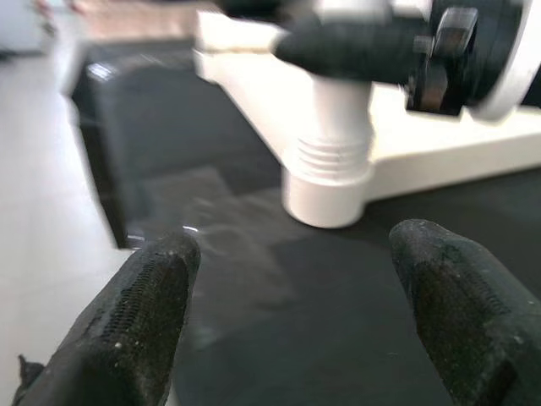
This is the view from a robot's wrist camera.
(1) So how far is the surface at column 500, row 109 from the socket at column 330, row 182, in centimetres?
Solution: ~10.6 centimetres
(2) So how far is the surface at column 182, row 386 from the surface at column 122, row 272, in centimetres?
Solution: ~12.4 centimetres
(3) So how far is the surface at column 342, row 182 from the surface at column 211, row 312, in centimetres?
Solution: ~11.9 centimetres
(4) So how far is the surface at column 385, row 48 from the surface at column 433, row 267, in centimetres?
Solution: ~12.0 centimetres
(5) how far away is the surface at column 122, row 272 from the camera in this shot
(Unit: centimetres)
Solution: ~7.5 centimetres
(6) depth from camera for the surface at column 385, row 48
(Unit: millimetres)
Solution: ~159 millimetres
